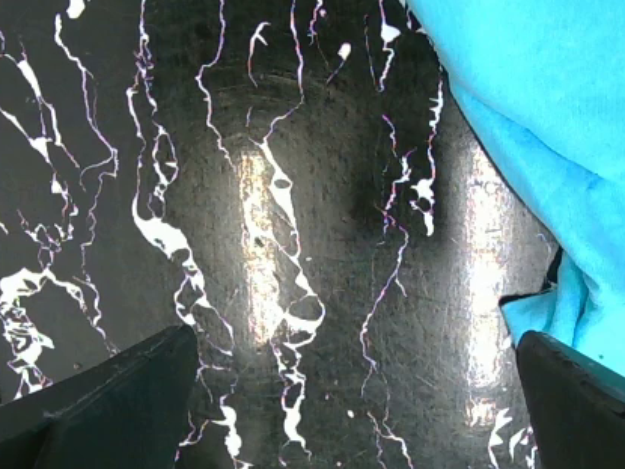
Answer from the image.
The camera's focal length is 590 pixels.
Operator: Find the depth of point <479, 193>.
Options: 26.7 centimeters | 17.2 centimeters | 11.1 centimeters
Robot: 26.7 centimeters
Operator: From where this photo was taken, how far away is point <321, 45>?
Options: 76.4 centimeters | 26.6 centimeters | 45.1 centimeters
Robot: 26.6 centimeters
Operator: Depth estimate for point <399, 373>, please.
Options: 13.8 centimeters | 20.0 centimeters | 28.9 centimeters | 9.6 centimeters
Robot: 28.9 centimeters
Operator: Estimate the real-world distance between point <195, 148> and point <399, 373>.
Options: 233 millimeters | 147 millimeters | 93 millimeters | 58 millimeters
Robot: 147 millimeters
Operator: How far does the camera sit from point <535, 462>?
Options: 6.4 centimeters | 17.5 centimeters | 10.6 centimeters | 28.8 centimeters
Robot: 28.8 centimeters
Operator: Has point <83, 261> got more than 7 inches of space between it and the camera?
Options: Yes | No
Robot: Yes
